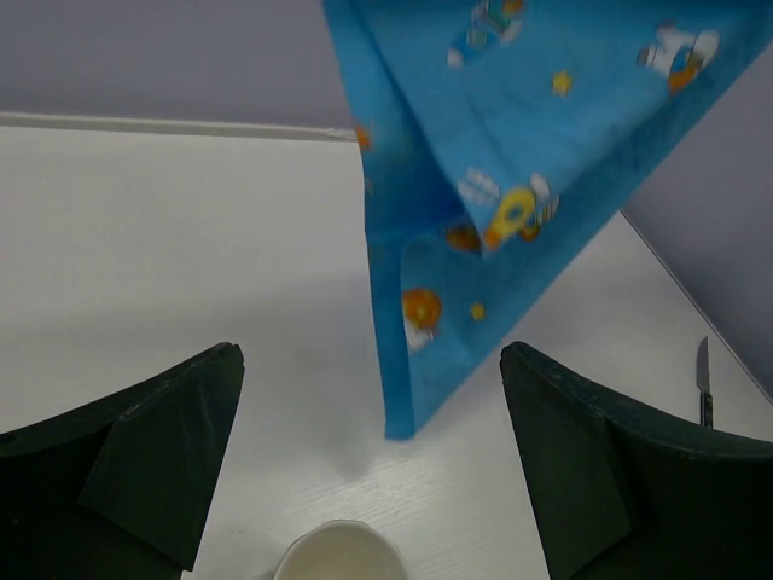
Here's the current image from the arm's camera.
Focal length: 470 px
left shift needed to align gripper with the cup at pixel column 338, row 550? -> yes
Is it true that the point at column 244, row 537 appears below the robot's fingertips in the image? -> yes
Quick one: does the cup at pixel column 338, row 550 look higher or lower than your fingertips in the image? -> lower
